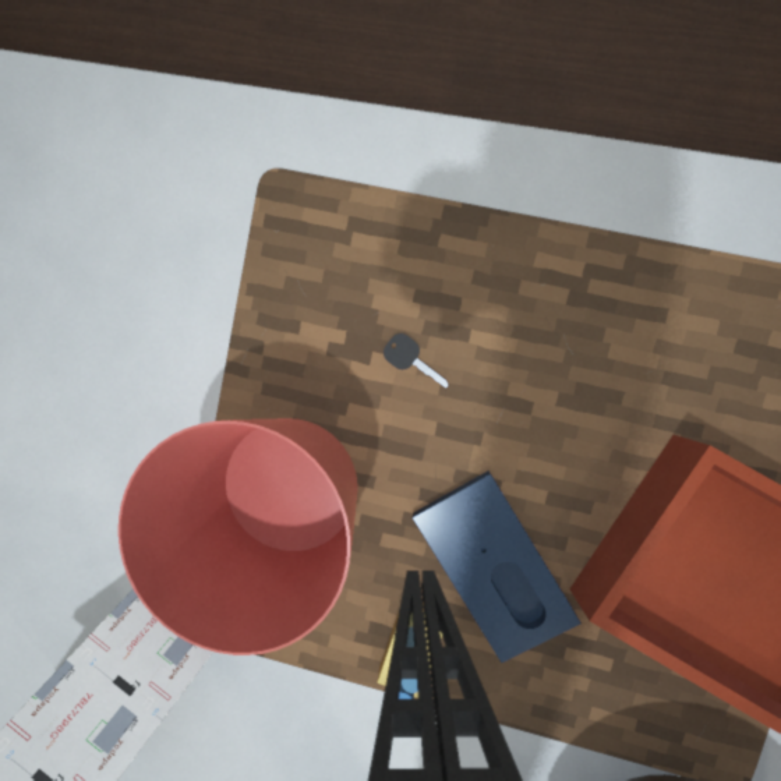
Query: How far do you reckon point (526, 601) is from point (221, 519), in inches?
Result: 9.5
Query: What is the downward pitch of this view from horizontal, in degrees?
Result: 83
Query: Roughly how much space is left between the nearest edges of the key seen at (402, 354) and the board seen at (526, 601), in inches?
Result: 2.8
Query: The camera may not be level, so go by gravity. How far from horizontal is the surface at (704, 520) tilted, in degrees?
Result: 0
